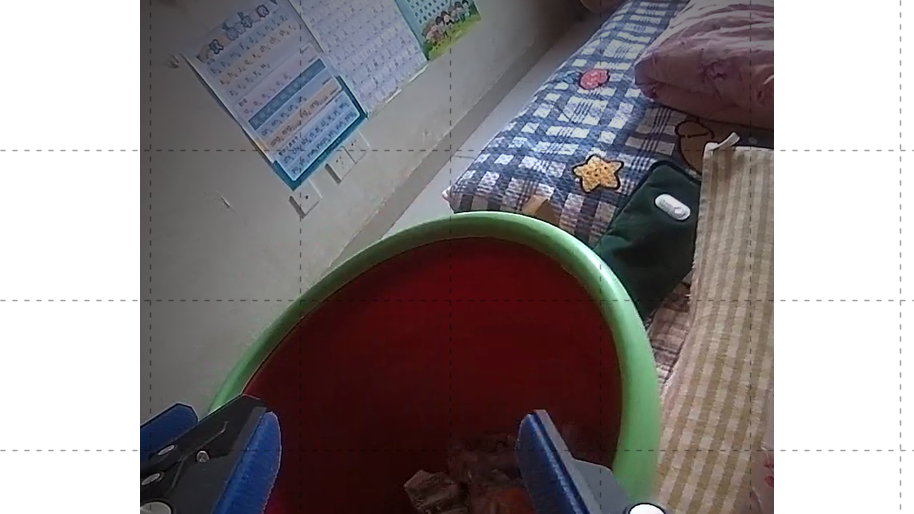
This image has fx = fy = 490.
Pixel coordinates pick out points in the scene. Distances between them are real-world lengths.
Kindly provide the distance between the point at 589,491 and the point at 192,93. 146.2 cm
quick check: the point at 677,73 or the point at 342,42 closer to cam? the point at 677,73
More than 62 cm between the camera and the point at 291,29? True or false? true
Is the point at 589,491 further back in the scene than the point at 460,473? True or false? false
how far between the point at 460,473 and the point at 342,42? 153.5 cm
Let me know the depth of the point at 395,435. 36.6 cm
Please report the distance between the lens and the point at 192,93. 121.2 cm
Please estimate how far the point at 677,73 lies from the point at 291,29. 115.6 cm
